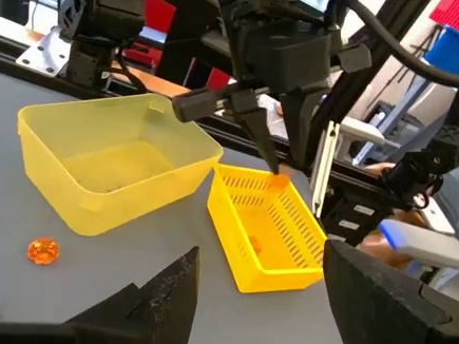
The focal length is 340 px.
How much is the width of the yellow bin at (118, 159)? ~20.3 cm
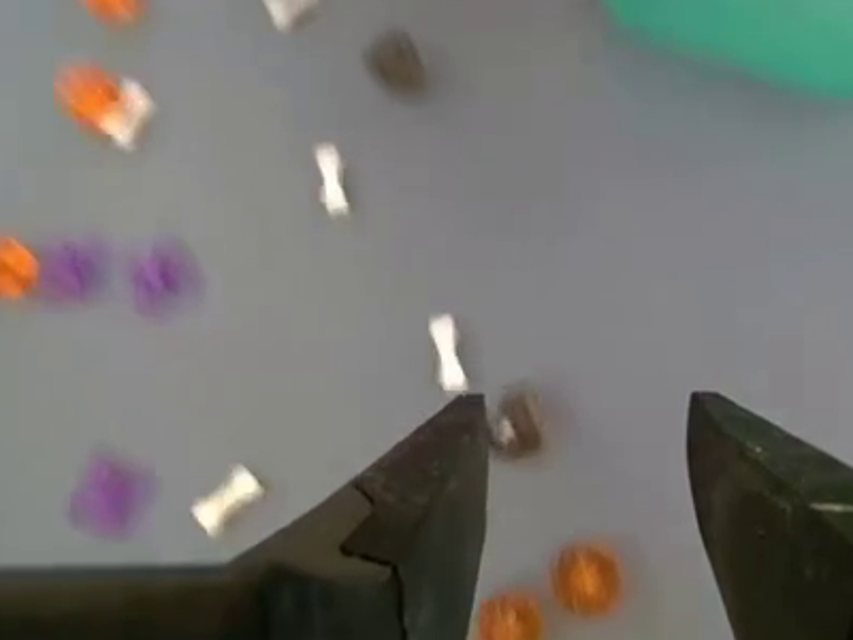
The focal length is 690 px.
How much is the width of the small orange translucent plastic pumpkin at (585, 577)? ~2.2 cm
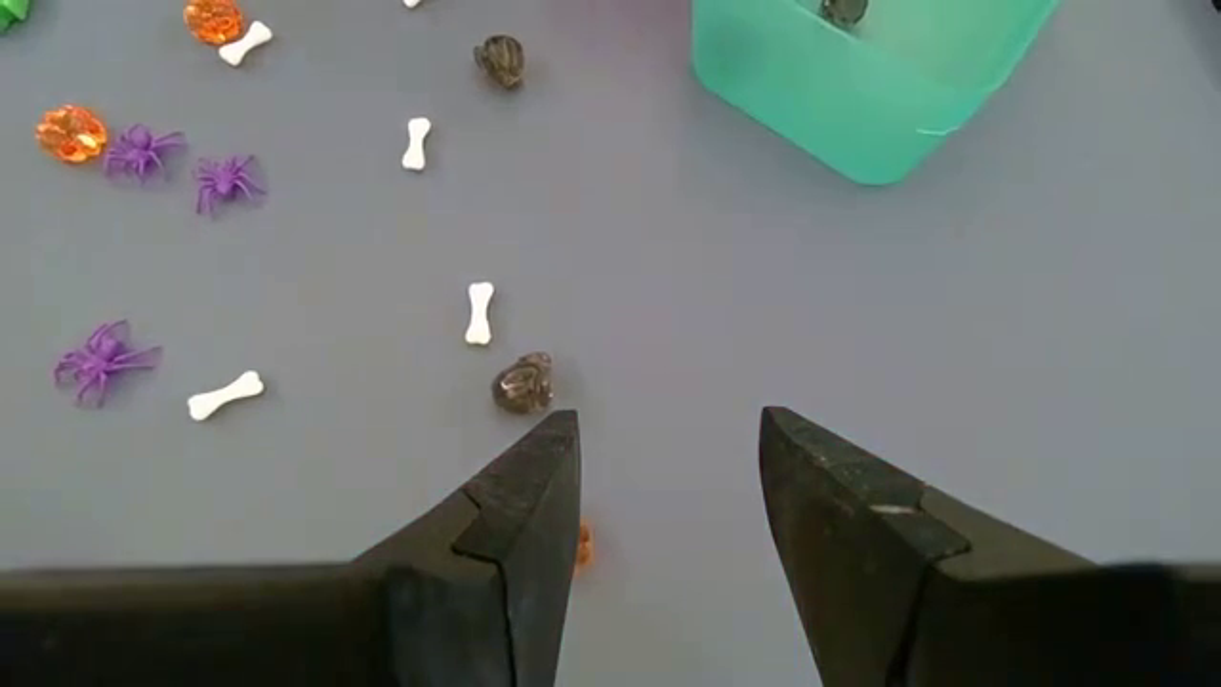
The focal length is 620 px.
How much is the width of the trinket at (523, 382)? ~2.0 cm
